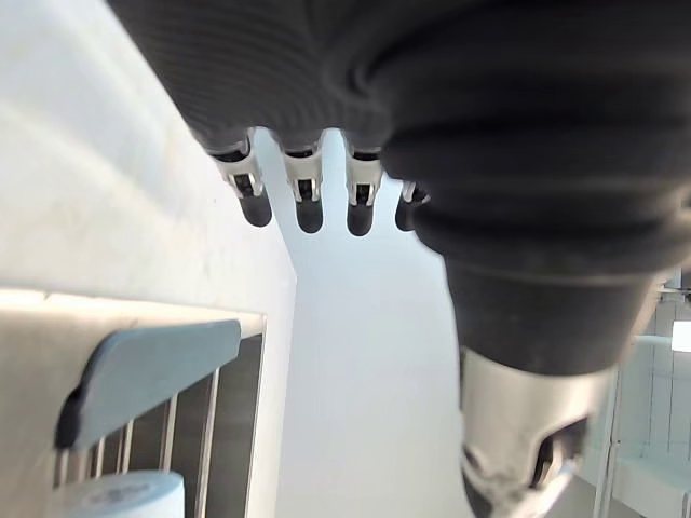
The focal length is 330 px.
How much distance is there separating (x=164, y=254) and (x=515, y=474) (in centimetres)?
16.2

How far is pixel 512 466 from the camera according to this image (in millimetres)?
70

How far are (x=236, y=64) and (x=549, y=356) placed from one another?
0.263 ft

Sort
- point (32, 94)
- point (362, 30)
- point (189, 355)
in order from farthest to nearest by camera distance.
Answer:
point (189, 355)
point (32, 94)
point (362, 30)

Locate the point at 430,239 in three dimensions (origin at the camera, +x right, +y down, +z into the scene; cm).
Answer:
(1.5, -0.6, 6.7)

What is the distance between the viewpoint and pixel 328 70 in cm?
6.1

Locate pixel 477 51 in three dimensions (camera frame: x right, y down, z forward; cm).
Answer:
(1.8, -3.2, 4.9)

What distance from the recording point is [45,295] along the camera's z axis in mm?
86

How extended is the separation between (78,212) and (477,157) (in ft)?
0.364

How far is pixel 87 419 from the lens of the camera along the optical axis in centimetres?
9.8

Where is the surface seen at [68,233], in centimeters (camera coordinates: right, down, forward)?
(-8.2, -0.9, 9.3)

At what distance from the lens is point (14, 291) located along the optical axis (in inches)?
3.00

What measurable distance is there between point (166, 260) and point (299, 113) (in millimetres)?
123

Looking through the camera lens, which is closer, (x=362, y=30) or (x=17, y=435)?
(x=362, y=30)

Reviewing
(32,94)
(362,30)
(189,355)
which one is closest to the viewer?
(362,30)

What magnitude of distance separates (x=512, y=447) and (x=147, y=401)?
127mm

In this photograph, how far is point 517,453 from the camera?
0.069m

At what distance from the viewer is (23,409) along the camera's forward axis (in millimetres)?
79

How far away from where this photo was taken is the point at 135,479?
0.406 feet

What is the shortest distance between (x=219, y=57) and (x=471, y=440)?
97mm

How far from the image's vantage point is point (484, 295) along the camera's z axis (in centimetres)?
6.1

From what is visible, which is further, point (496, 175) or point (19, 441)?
point (19, 441)

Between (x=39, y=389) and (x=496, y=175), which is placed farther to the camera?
(x=39, y=389)
